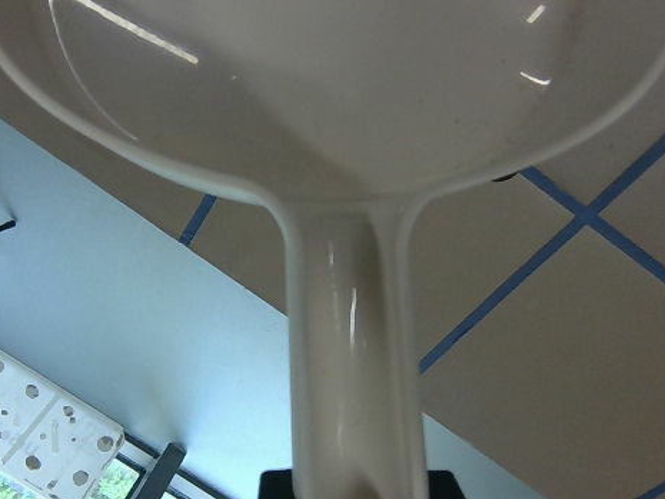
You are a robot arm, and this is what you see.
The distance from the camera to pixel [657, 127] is 45 centimeters.
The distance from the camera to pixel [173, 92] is 22 centimeters.
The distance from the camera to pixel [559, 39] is 22 centimeters.
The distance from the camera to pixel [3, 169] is 155 centimeters.
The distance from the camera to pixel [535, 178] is 48 centimeters.
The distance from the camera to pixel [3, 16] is 19 centimeters.
